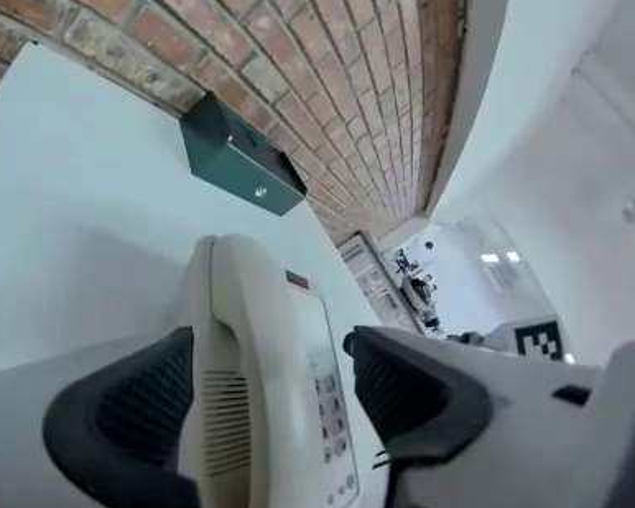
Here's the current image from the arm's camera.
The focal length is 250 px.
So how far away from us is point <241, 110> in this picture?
Its depth is about 41 centimetres.

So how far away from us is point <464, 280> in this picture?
Its depth is about 464 centimetres.

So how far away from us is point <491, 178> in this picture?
Its depth is about 284 centimetres.

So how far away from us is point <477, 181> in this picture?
Its depth is about 271 centimetres.

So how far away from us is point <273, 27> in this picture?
Its depth is about 29 centimetres.

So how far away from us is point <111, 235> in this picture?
Its depth is about 16 centimetres.

